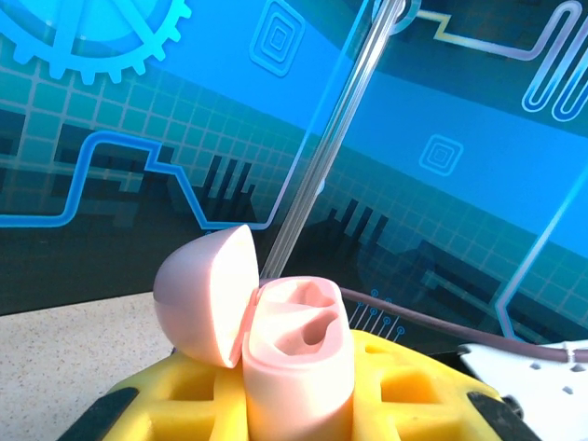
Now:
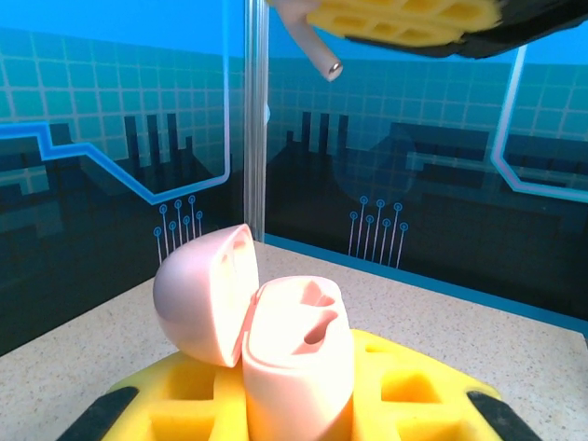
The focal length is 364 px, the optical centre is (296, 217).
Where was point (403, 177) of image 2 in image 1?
[415, 288]
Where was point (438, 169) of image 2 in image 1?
[448, 294]
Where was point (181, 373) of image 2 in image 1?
on the gripper
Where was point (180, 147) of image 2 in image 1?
[242, 191]
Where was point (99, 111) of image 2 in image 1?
[199, 146]
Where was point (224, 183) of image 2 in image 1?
[262, 230]
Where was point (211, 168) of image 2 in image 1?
[258, 214]
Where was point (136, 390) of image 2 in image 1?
on the gripper
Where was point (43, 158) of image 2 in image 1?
[145, 168]
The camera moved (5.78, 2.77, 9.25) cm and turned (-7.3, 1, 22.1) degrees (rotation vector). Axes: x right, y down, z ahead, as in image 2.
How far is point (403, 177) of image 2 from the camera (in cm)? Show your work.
Same point in image 1: (415, 288)
Lens distortion: small
Corrected for the turn = (415, 288) rotated by (7.3, -1, -22.1) degrees = (416, 194)
Shift in y = 194 - 177 = 17 px
Pixels from centre = 194 - 217 = -23 px
Depth = (focal length · move down - pixels from centre · move ahead) / shift = (364 · 2.77 - (-23) · 9.25) / 17 = (1008.28 - (-212.75)) / 17 = 1221.03 / 17 = 71.8 cm
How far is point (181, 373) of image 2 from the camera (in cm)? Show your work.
Same point in image 1: it moves with the camera, so can't triangulate
Depth by eye ≈ 7.1 cm
